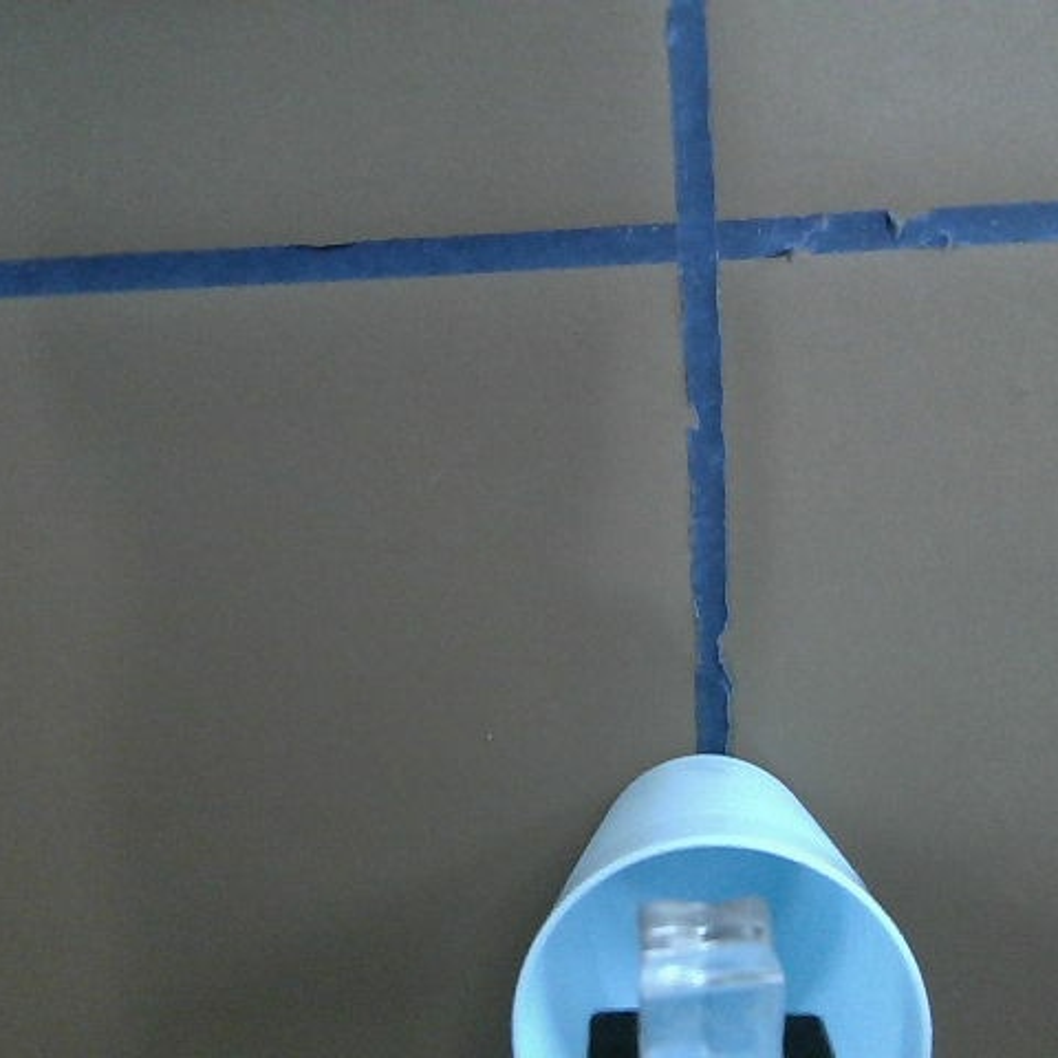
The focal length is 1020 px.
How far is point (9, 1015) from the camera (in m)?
0.284
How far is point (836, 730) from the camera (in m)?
0.266
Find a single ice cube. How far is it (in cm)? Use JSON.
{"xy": [708, 966], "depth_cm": 15.4}
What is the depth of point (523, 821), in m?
0.272
